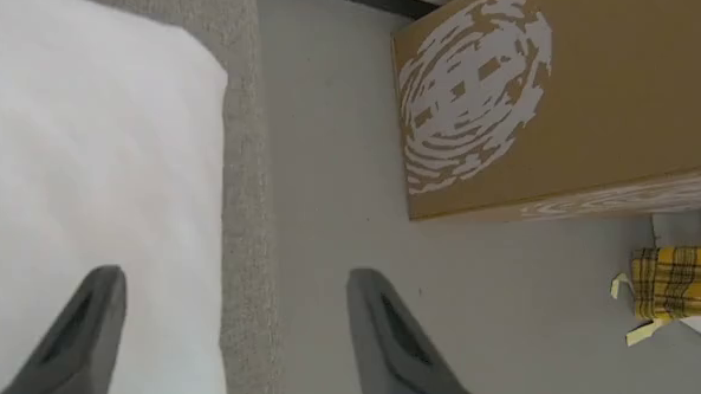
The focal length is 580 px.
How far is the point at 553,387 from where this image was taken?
2.605ft

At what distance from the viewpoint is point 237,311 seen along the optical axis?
19.1 centimetres

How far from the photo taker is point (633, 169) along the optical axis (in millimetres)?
536

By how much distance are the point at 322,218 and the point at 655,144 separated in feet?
0.964

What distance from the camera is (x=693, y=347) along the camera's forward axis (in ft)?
3.393

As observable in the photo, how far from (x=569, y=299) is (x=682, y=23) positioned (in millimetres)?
432

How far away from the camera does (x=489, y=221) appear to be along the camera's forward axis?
0.742m

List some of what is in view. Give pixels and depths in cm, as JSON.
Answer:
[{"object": "long brown cardboard box", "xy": [664, 23], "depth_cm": 52.6}]

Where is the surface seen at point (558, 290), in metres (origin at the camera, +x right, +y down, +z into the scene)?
(0.272, 0.126, 0.838)

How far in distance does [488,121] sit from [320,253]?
0.217 meters

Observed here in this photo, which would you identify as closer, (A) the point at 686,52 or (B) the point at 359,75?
(A) the point at 686,52

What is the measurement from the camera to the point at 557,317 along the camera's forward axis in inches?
32.45

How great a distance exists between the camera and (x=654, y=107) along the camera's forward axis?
52.8 centimetres

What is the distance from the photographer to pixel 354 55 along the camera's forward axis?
26.97 inches

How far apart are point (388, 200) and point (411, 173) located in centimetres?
4.5

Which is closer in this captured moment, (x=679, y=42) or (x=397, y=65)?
(x=679, y=42)

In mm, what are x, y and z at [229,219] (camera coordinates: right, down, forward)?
(-41, 8, 195)
